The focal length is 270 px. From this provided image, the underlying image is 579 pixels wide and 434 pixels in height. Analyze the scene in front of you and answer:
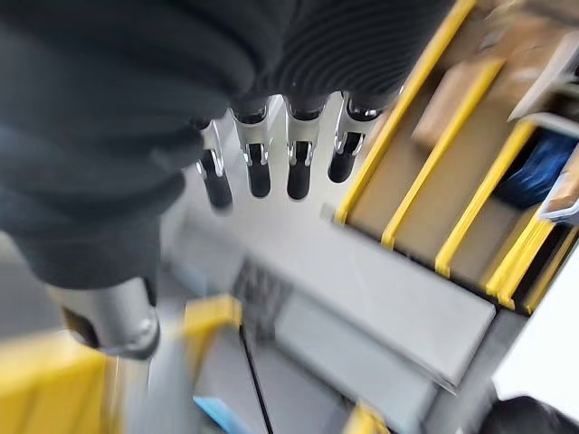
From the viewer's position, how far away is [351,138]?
136 millimetres

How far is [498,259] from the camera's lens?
1638 mm

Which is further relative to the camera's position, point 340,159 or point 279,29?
point 340,159

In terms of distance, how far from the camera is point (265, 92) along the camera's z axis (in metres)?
0.068

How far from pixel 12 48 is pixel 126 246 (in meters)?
0.043

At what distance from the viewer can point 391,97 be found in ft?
0.259

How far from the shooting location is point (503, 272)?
1.483 metres

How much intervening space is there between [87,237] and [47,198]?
0.037ft

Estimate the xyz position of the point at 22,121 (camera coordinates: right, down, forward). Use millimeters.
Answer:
(-39, -16, 41)

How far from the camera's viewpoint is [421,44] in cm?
6.1

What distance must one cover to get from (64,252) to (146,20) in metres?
0.053

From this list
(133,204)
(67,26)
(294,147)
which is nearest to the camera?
(67,26)

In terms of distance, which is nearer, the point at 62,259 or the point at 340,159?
the point at 62,259

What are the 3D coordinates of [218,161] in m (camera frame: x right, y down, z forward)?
(-0.032, -0.033, 0.138)

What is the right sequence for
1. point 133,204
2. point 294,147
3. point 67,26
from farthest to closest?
1. point 294,147
2. point 133,204
3. point 67,26

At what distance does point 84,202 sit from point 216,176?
0.106 m

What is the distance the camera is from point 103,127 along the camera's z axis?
0.148 ft

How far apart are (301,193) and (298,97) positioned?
0.419 ft

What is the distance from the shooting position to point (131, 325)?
3.18 inches

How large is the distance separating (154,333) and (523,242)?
1939 millimetres

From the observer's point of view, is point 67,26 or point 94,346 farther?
point 94,346

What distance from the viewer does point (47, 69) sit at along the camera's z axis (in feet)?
0.121

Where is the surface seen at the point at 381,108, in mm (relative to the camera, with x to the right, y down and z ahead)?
(33, -40, 93)
